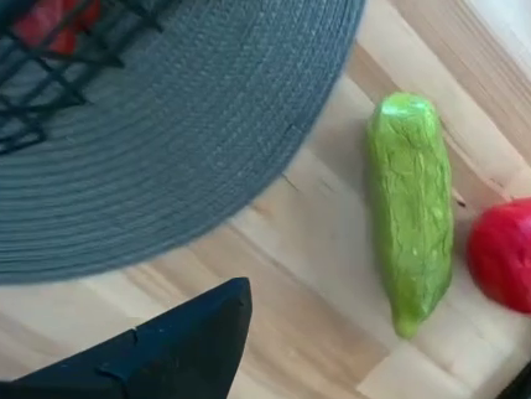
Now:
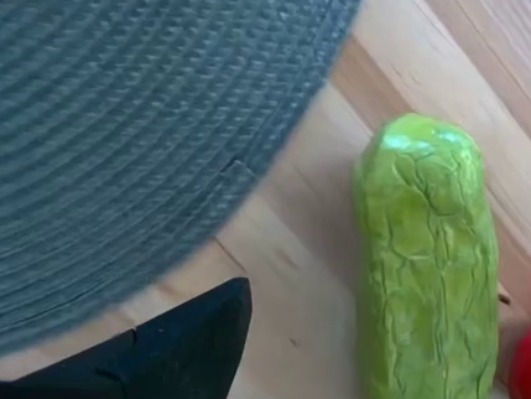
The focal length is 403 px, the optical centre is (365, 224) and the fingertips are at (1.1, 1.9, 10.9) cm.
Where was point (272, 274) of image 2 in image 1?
[317, 194]
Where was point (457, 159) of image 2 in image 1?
[422, 118]
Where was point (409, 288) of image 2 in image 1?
[400, 190]
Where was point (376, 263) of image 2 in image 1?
[382, 177]
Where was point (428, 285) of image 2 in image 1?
[411, 188]
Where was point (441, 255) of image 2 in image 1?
[417, 171]
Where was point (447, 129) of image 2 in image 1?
[417, 101]
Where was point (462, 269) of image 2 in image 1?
[429, 178]
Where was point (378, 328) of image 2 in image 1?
[386, 214]
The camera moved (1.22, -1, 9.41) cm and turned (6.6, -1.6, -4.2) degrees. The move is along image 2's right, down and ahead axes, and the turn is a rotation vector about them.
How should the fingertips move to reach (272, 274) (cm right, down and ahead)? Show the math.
In image 1: (317, 194)
Lens distortion: small
With the camera's turn undone = (317, 194) rotated by (-6.6, 1.6, 4.2) degrees = (329, 237)
Shift in x = 329 - 272 = 57 px
Pixels from centre = 329 - 365 = -36 px
Depth = (focal length * move right - pixels from centre * move ahead) / shift = (403 * 1.22 - (-36) * 9.41) / 57 = (491.66 - (-338.76)) / 57 = 830.42 / 57 = 14.6 cm
Right of the camera = (x - centre x) * depth / focal length = (272 - 365) * 14.6 / 403 = -3.4 cm
Down from the camera = (y - centre y) * depth / focal length = (274 - 224) * 14.6 / 403 = 1.8 cm
Offset = (right, down, depth) - fingertips = (-3.4, 1.8, 14.6) - (1.1, 1.9, 10.9) = (-4.5, -0.1, 3.7) cm
Between the fingers? no
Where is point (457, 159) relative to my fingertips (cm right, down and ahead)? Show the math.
In image 1: (422, 118)
Lens distortion: small
With the camera's turn undone = (422, 118) rotated by (-6.6, 1.6, 4.2) degrees = (438, 171)
Shift in x = 438 - 457 = -19 px
Pixels from centre = 438 - 365 = 73 px
Depth = (focal length * move right - pixels from centre * move ahead) / shift = (403 * 1.22 - 73 * 9.41) / (-19) = (491.66 - 686.93) / (-19) = -195.27 / (-19) = 10.3 cm
Right of the camera = (x - centre x) * depth / focal length = (457 - 365) * 10.3 / 403 = 2.4 cm
Down from the camera = (y - centre y) * depth / focal length = (159 - 224) * 10.3 / 403 = -1.7 cm
Offset = (right, down, depth) - fingertips = (2.4, -1.7, 10.3) - (1.1, 1.9, 10.9) = (1.3, -3.6, -0.6) cm
Between the fingers? no
